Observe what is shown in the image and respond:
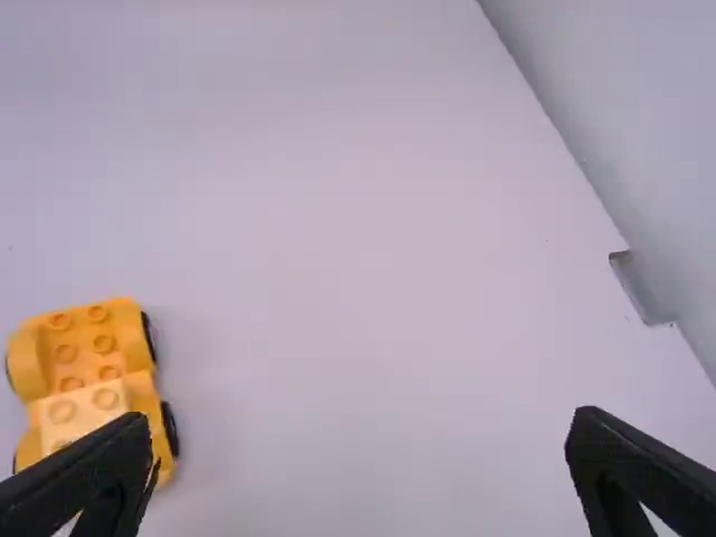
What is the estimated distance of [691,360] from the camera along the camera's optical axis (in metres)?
0.332

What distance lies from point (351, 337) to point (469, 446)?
9.4 cm

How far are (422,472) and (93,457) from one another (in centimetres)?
20.3

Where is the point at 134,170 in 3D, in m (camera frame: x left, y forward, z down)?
(0.147, 0.284, -0.067)

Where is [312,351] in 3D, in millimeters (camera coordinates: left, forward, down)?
(28, 259, 46)

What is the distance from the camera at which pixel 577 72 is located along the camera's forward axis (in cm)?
41.9

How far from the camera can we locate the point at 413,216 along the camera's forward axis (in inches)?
12.83

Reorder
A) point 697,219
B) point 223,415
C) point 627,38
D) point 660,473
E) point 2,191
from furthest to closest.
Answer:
point 627,38 > point 697,219 > point 2,191 > point 223,415 > point 660,473

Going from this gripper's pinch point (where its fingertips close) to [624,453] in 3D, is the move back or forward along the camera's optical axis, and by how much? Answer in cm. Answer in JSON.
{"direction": "back", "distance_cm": 2.0}

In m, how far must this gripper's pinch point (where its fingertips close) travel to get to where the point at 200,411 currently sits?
0.163

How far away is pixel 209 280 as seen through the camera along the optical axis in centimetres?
26.3

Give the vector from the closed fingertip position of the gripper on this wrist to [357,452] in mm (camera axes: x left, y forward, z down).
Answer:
(2, 145, 63)

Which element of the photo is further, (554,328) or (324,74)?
(324,74)

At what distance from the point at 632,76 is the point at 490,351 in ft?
0.910

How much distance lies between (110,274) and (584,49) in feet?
1.455

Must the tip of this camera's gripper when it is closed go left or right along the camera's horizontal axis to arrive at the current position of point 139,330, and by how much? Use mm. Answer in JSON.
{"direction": "left", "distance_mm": 106}

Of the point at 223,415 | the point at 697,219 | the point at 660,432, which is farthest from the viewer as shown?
the point at 697,219

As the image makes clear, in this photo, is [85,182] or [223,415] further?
[85,182]

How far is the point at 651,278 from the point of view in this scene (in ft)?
1.239

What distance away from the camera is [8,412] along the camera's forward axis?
0.682ft

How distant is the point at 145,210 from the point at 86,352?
102mm

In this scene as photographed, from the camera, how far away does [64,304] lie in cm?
23.6

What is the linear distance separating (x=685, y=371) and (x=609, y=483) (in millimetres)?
316

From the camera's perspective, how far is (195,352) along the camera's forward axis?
0.794ft

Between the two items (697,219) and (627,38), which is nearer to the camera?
(697,219)

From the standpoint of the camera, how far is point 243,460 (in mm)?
224

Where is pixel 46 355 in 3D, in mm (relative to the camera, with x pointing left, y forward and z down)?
(143, 198, 37)
